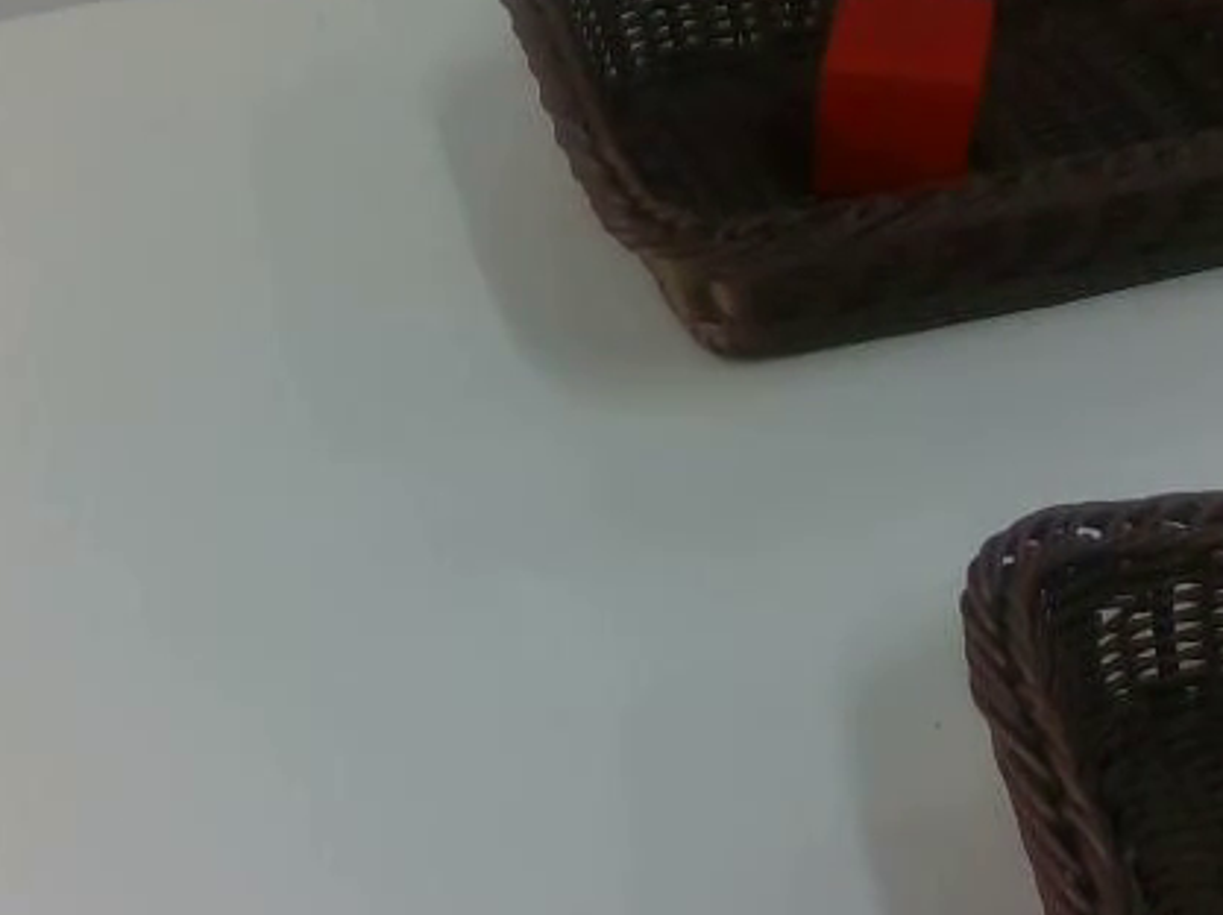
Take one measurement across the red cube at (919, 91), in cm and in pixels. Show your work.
Physical span ≈ 5.0 cm
Endpoints: (818, 83), (979, 97)
Span in pixels = √((979 - 818)² + (97 - 83)²) = 162 px
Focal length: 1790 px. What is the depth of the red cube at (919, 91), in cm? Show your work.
Depth = focal length × physical span / span in pixels = 1790 × 5.0 / 162 = 55.2 cm
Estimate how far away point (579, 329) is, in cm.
59.3
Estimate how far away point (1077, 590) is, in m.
0.447
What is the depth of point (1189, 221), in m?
0.561
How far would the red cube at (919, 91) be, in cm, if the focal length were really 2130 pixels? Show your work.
Depth = focal length × physical span / span in pixels = 2130 × 5.0 / 162 = 65.7 cm
